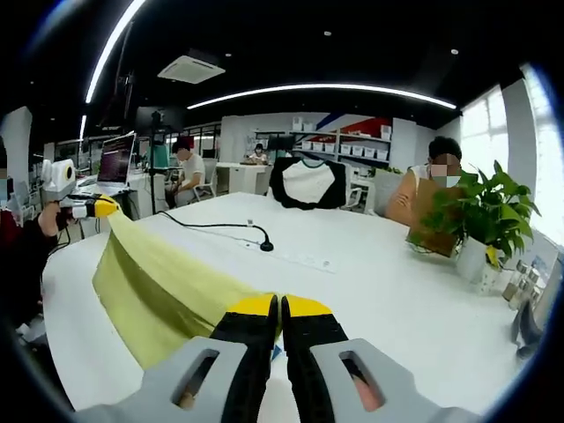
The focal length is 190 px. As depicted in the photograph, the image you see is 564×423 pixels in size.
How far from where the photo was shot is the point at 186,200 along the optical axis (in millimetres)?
2110

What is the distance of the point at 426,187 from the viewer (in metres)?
0.530

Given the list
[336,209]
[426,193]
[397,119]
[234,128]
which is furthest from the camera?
[234,128]

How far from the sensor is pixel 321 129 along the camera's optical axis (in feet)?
16.003

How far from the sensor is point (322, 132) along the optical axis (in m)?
4.753

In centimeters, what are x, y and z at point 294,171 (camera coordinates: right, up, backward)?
(9.1, 24.3, -113.0)

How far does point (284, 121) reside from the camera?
5.212m

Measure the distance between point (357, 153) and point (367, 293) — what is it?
185.91 inches

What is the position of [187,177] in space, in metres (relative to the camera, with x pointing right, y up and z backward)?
(-1.219, 0.437, -2.207)

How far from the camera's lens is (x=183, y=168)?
7.176 ft

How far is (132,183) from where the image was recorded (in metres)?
1.553

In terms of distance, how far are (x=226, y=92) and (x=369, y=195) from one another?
13.066ft

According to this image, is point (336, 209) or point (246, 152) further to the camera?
point (246, 152)

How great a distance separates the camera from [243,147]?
5.852 meters

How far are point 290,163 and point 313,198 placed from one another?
283 mm

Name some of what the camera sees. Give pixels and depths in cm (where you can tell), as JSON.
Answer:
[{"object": "white power strip", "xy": [304, 260], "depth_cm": 46.3}, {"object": "garment", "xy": [167, 286]}, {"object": "potted plant", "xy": [485, 220]}, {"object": "small stand", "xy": [264, 246], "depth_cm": 49.4}, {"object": "table", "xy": [370, 300], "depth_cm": 31.3}, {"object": "black-and-white shirt", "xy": [308, 183], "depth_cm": 108.2}]

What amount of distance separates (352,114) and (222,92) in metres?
3.474

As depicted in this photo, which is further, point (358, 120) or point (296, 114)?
point (296, 114)
